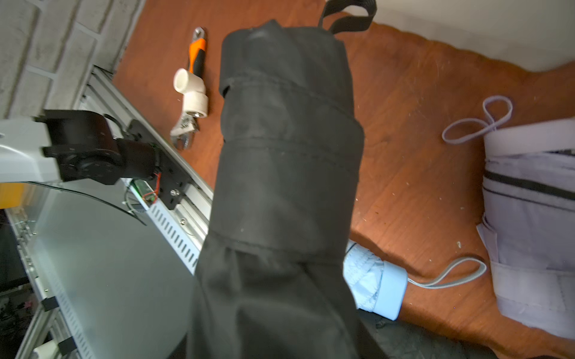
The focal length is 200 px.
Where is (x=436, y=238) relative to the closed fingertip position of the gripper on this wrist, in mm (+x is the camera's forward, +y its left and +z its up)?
(126, -173, -12)

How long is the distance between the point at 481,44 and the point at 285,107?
258 millimetres

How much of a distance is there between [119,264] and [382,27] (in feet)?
1.997

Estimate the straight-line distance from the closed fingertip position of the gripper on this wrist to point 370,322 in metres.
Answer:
0.183

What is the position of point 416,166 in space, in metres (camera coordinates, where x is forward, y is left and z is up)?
(0.231, -0.157, 0.012)

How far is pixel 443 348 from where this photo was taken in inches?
7.79

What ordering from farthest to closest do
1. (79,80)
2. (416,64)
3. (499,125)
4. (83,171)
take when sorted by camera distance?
(79,80), (83,171), (416,64), (499,125)

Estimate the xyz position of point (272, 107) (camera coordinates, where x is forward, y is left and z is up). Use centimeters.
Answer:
(6.9, 0.2, 2.2)

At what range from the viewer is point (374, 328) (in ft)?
0.698

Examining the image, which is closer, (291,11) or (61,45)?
(291,11)

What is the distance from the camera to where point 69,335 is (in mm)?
493

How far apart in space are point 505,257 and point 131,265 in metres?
0.564

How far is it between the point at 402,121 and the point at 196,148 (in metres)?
0.315

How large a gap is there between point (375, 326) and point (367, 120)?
0.716 feet

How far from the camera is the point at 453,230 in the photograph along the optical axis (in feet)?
0.709

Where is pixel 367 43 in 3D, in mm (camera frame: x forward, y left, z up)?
(255, -112, 158)

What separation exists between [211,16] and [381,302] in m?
0.469

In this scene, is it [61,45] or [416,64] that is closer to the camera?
[416,64]

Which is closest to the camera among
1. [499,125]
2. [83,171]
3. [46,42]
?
[499,125]

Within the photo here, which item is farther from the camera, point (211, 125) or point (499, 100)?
point (211, 125)

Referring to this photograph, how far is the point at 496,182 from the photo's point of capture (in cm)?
18.4

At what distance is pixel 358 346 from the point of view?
5.8 centimetres

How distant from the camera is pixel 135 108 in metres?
0.428

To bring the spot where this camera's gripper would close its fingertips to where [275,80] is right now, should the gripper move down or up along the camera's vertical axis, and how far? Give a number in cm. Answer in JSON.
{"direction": "up", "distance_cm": 8.2}

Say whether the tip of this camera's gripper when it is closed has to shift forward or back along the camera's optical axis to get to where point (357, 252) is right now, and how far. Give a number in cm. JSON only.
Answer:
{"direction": "forward", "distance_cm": 13.0}

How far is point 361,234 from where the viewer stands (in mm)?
250

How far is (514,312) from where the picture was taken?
0.175 meters
